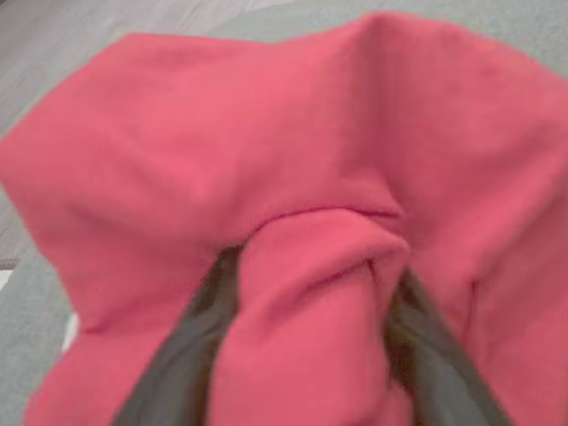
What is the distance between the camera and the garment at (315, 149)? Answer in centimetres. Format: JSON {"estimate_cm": 9.3}
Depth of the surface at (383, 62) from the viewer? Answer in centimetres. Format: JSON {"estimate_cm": 9.8}
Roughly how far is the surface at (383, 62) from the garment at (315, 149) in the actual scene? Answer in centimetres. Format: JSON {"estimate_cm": 2.7}
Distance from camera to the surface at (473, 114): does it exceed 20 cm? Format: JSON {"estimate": false}
